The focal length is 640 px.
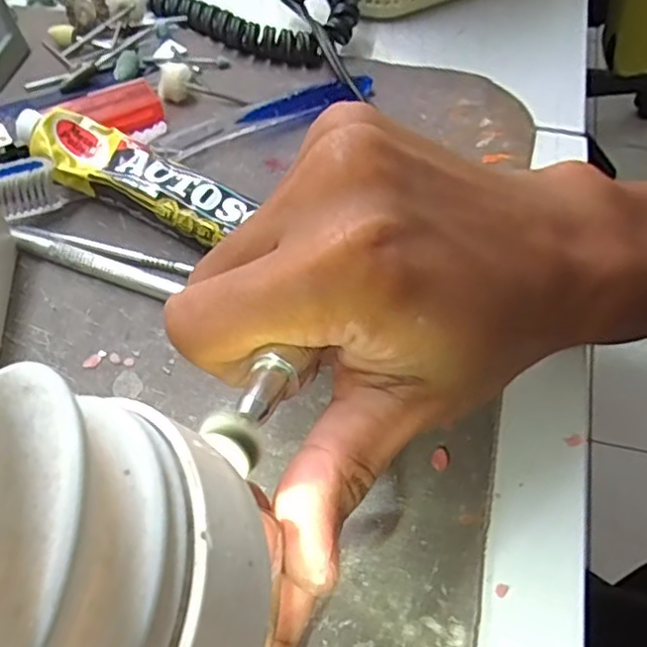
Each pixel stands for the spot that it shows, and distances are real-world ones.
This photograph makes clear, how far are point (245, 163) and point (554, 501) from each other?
18.5 cm

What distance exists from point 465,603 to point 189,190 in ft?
0.57

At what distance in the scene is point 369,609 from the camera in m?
0.18

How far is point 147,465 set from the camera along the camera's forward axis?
7.7cm

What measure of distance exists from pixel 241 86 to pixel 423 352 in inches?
8.56

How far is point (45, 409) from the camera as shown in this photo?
0.07 meters

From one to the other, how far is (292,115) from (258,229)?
159 millimetres

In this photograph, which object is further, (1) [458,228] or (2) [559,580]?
(2) [559,580]

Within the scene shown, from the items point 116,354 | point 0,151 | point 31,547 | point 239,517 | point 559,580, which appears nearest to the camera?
point 31,547

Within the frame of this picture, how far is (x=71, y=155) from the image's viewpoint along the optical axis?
25.9 cm

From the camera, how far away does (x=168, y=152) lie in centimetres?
29.2

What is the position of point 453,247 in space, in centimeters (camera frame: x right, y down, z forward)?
(2.9, -1.6, 15.6)

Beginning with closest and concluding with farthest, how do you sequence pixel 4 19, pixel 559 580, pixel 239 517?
1. pixel 239 517
2. pixel 559 580
3. pixel 4 19

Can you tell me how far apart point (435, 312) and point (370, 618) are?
0.295 feet

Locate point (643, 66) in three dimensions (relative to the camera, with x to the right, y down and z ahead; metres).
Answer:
(0.640, -0.505, 1.503)

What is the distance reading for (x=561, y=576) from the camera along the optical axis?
0.19 meters

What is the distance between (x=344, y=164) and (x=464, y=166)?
0.134ft

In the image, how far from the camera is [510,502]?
20.5 cm

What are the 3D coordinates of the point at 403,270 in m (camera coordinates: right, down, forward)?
(0.017, -0.010, 0.145)

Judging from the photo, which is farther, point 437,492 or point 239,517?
point 437,492

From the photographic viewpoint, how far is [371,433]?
0.497ft

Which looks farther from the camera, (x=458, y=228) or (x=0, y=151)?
(x=0, y=151)

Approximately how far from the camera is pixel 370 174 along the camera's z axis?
150 mm
